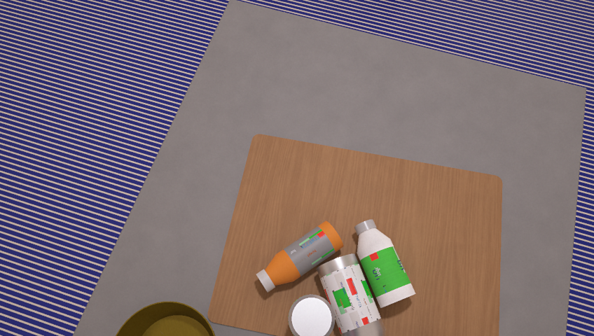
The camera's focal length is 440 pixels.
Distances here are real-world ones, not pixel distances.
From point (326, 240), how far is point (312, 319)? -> 14 cm.
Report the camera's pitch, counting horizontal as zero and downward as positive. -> 68 deg.
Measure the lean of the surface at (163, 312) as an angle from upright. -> 18 deg.
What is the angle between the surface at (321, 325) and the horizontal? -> 0 deg.
